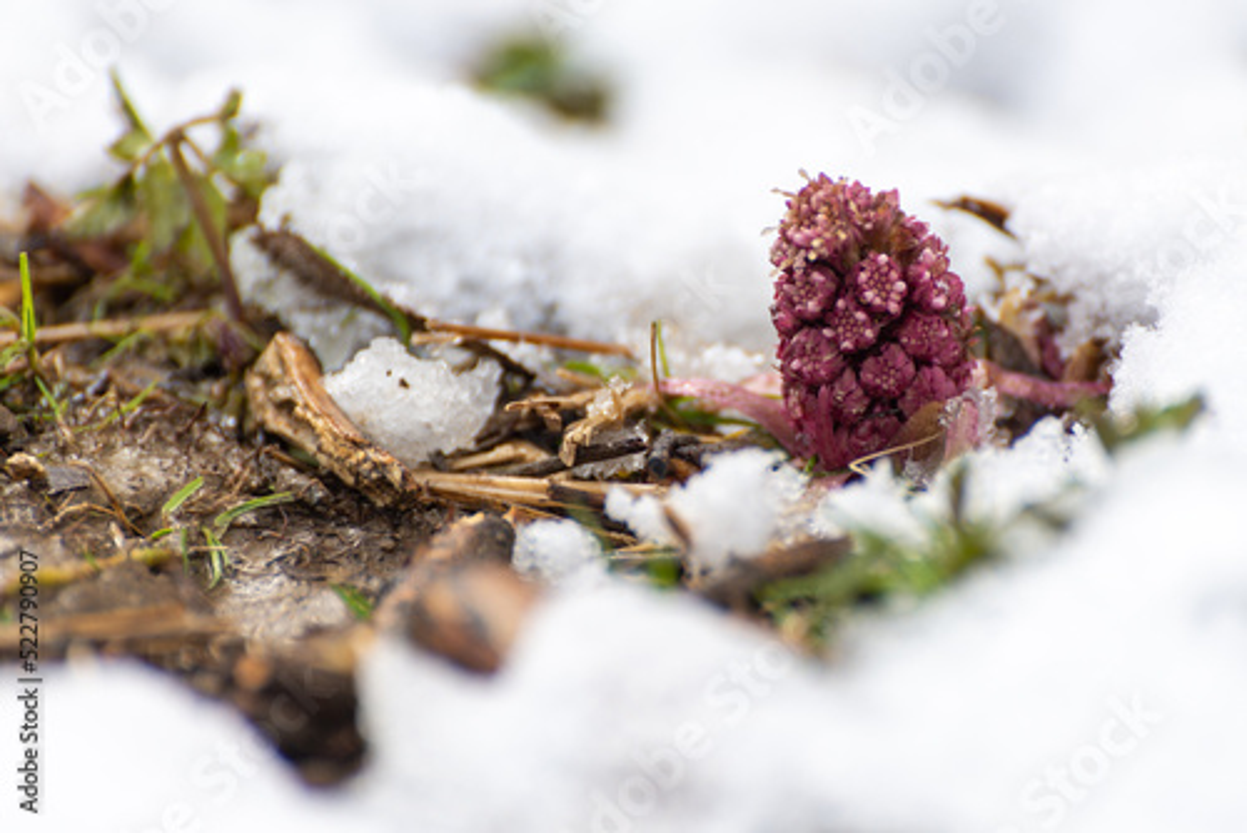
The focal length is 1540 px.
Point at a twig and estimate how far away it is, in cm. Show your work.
Position in the image: (208, 228)
Opposite edges: (173, 135), (243, 322)
Size in pixels = √((243 - 173)² + (322 - 135)²) = 200 px
Actual size ≈ 4.6 cm
Depth = focal length × actual size / size in pixels = 1540 × 4.6 / 200 = 35.4 cm
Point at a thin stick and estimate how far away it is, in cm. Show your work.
Position in the image: (529, 337)
Opposite edges: (427, 325), (629, 350)
Size in pixels = √((629 - 427)² + (350 - 325)²) = 204 px
Actual size ≈ 4.5 cm
Depth = focal length × actual size / size in pixels = 1540 × 4.5 / 204 = 34.0 cm
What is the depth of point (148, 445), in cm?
32.4
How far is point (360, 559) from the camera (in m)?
0.298
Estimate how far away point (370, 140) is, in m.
0.370
